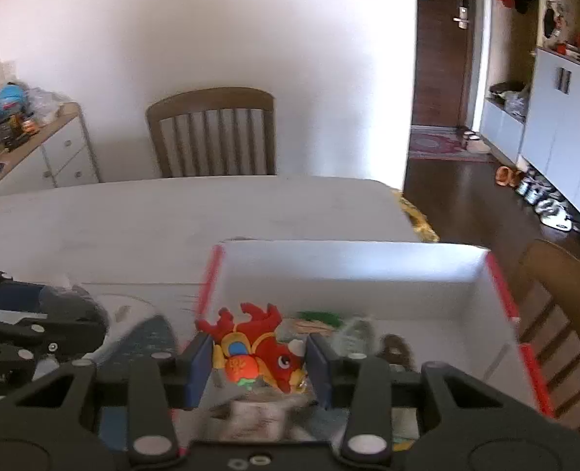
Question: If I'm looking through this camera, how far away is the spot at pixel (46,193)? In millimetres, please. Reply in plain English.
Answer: In this image, the depth of the spot at pixel (46,193) is roughly 704 millimetres.

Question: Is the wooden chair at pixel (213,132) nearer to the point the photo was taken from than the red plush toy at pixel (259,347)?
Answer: no

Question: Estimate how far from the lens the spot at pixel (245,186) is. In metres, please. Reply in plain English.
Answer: The z-distance from the camera to the spot at pixel (245,186) is 0.665 metres.

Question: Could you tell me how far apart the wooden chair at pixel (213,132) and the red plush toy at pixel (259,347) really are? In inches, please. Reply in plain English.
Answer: From the wooden chair at pixel (213,132) to the red plush toy at pixel (259,347) it is 48.7 inches.

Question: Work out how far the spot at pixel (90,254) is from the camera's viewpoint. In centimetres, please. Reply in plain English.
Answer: The spot at pixel (90,254) has a depth from the camera of 52.0 centimetres.

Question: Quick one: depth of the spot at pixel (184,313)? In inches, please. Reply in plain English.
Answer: Seen from the camera, the spot at pixel (184,313) lies at a depth of 16.7 inches.

